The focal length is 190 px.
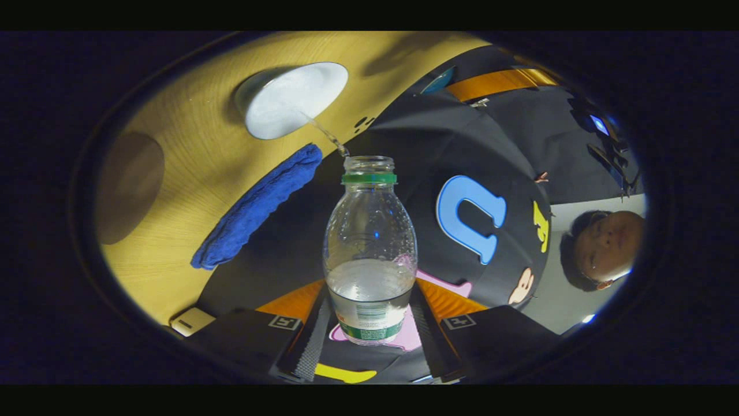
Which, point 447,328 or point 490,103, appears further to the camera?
point 490,103

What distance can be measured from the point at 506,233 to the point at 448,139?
449 mm

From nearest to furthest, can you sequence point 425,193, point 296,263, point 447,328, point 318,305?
point 447,328 → point 318,305 → point 296,263 → point 425,193

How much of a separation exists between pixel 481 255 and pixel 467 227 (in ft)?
0.473

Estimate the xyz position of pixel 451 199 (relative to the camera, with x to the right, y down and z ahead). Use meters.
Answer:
(0.259, -0.050, 0.550)

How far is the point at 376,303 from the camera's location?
0.341ft

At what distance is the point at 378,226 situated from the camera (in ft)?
0.336

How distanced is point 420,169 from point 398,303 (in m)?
0.509

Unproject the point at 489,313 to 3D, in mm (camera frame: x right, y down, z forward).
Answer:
(64, 62, 70)

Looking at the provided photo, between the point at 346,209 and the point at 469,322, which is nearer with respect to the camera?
the point at 469,322

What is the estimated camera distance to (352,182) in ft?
0.336

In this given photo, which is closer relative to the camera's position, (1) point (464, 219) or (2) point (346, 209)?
(2) point (346, 209)

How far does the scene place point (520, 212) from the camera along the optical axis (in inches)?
21.15

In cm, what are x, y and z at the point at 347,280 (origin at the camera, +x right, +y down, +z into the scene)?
(-1.4, 4.7, 10.5)

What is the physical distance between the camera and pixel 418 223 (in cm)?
56.3

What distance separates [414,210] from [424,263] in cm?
20.1

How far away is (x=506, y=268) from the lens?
57.3 cm

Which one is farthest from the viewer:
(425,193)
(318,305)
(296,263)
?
(425,193)

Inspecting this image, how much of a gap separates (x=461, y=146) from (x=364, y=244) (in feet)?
1.909

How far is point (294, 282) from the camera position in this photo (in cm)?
42.2

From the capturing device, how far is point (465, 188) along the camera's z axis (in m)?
0.540

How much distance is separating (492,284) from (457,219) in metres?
0.370

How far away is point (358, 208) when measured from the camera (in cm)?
10.5
